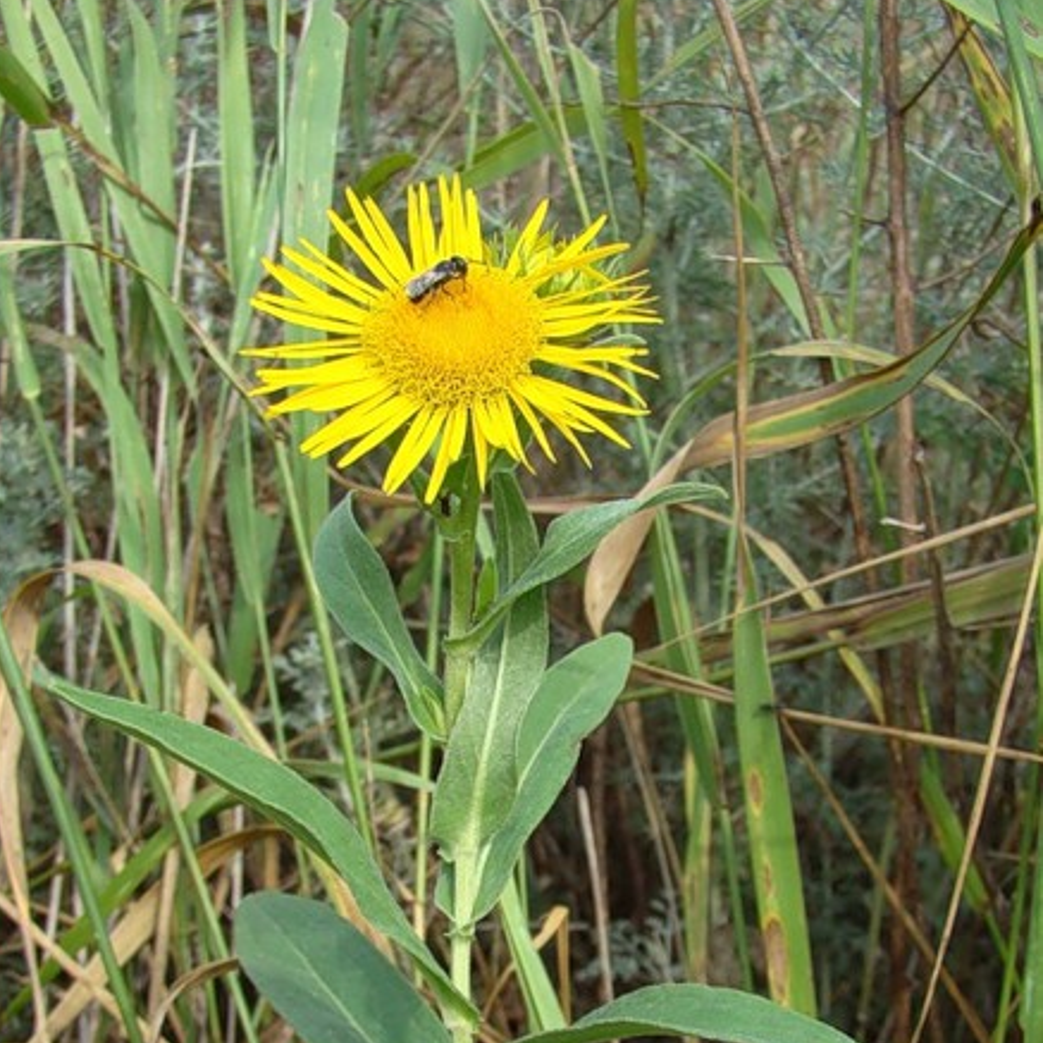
The longest measurement of the flower disc center at pixel column 457, row 337 is around 0.7 inches.
The camera sees the flower disc center at pixel column 457, row 337 at a depth of 10.4 inches.
